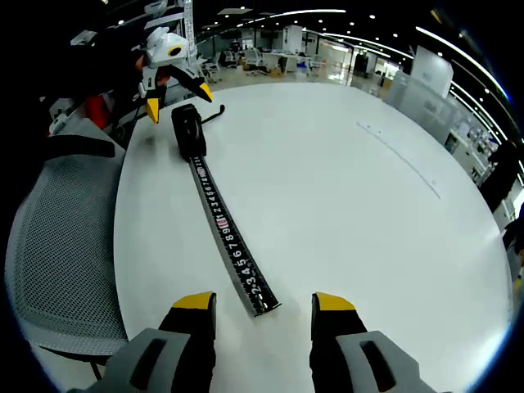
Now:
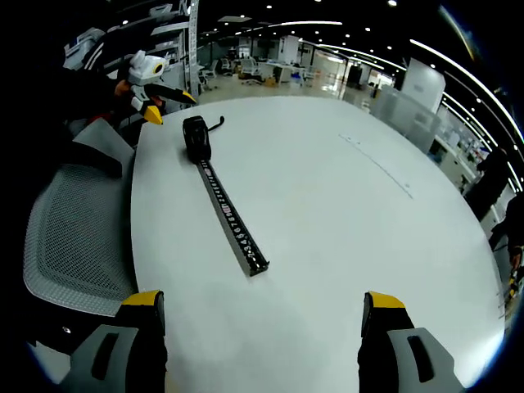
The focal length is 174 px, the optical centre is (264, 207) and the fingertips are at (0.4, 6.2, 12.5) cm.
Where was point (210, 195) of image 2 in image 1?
[201, 200]
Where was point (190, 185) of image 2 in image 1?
[181, 187]
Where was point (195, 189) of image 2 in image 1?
[186, 191]
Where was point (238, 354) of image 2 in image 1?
out of view
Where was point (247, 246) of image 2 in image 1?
[246, 268]
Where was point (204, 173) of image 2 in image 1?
[196, 173]
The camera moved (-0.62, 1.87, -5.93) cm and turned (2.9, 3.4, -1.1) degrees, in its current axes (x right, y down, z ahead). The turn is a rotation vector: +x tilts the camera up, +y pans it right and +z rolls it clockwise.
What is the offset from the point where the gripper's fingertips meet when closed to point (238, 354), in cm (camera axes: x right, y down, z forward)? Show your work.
Match in image 1: out of view, so can't triangulate
Depth by eye ≈ 13.5 cm
Right of the camera ≈ -2.7 cm
Down from the camera ≈ 15.8 cm
Offset = (right, down, depth) - fingertips = (-2.7, 15.8, 13.5) - (0.4, 6.2, 12.5) = (-3.1, 9.6, 1.0) cm
Between the fingers? no
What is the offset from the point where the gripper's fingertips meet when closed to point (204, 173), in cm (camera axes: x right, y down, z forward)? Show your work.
Match in image 1: (196, 173)
Lens distortion: small
Corrected for the turn = (196, 173) rotated by (-2.9, -3.4, 1.1) degrees = (185, 180)
Disparity in x = 185 - 204 = -19 px
Pixels from centre = 185 - 264 = -79 px
Depth = (focal length * move right - pixels from centre * move ahead) / disparity = (174 * (-0.62) - (-79) * (-5.93)) / (-19) = (-107.88 - 468.47) / (-19) = -576.35 / (-19) = 30.3 cm
Right of the camera ≈ -11.0 cm
Down from the camera ≈ -6.4 cm
Offset = (right, down, depth) - fingertips = (-11.0, -6.4, 30.3) - (0.4, 6.2, 12.5) = (-11.4, -12.6, 17.8) cm
Between the fingers? no
